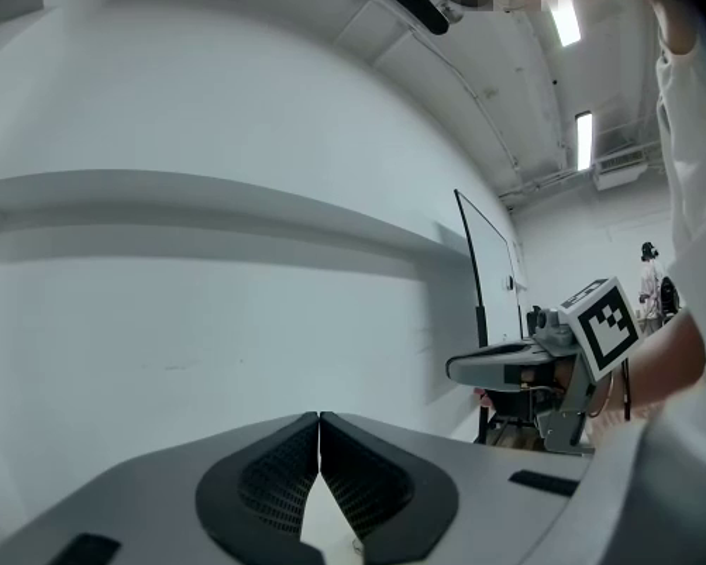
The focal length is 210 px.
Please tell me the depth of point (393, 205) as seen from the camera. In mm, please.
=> Roughly 905 mm.
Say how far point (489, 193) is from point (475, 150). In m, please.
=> 0.709 m
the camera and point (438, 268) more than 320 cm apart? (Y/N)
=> N.
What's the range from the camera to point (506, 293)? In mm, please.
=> Estimated at 1399 mm.
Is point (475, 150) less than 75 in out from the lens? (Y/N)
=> N.
